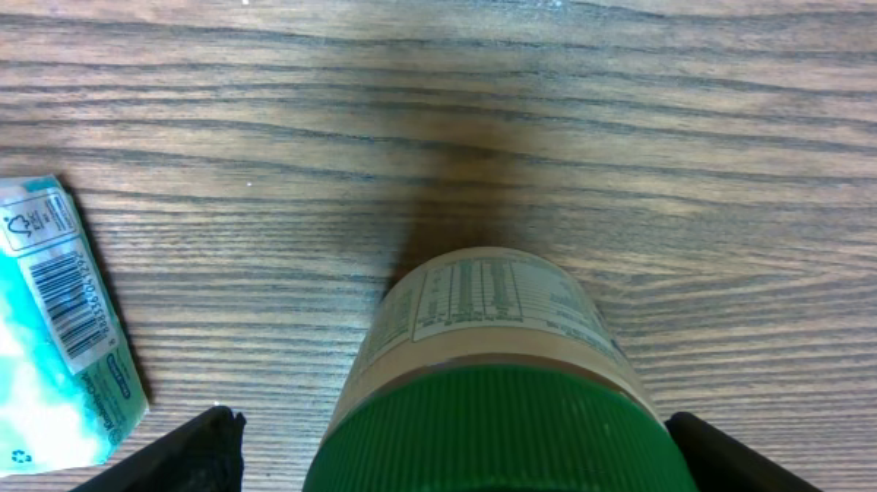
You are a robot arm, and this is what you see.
Operator: Straight-line distance, gripper fingertips to the small teal pack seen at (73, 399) in cm? Reply in plain English.
Robot: The separation between the fingertips and the small teal pack measures 10.3 cm.
Operator: Straight-line distance, gripper fingertips to the green ribbed lid in cm? Reply in plain English.
Robot: The separation between the fingertips and the green ribbed lid measures 3.5 cm.
